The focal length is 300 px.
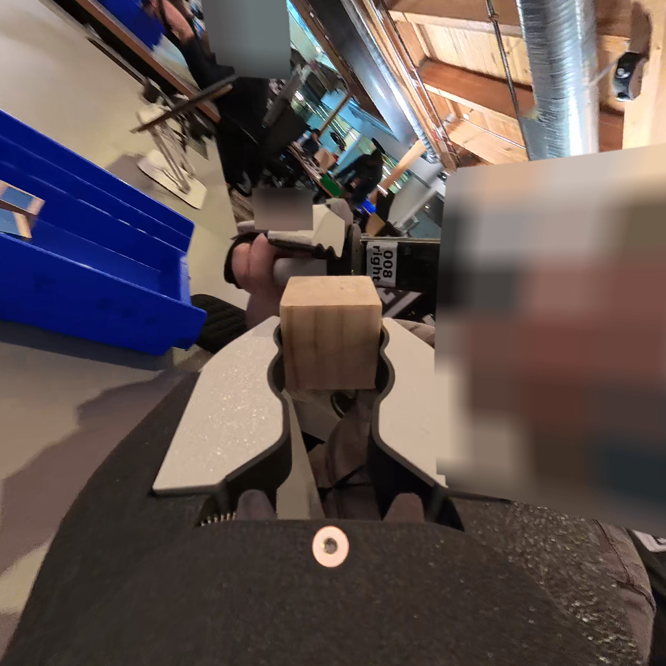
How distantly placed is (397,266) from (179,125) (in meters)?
1.458

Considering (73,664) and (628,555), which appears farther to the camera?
(628,555)

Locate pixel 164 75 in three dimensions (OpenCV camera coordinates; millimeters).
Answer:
(-777, -1185, 1397)

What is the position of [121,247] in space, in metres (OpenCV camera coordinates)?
(-0.317, -0.127, 0.450)

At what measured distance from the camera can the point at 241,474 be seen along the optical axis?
64 mm

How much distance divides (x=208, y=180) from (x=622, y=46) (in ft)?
10.977

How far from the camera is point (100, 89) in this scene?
91.3cm

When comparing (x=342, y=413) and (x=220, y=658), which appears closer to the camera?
(x=220, y=658)

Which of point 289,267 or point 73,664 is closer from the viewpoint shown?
point 73,664

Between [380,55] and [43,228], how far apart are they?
6.402 metres

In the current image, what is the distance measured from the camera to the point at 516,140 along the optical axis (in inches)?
175.03

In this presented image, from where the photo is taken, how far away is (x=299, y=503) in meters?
0.385

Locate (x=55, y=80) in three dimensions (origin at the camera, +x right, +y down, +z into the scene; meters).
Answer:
(-0.683, -0.621, 0.748)

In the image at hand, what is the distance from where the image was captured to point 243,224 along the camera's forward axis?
18.7cm

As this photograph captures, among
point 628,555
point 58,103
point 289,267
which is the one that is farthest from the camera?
point 58,103

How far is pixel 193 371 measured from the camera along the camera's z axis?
409 millimetres

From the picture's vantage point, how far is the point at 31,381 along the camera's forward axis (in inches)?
10.48

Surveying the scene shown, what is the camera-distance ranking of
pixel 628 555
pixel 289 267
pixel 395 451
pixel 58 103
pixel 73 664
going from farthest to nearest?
pixel 58 103, pixel 628 555, pixel 289 267, pixel 395 451, pixel 73 664

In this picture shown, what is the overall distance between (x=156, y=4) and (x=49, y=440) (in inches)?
77.25

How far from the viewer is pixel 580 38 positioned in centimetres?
209.1

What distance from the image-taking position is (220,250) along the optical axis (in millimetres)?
714

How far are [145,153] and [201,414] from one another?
1.059 m

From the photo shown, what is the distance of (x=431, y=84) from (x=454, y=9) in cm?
159.2
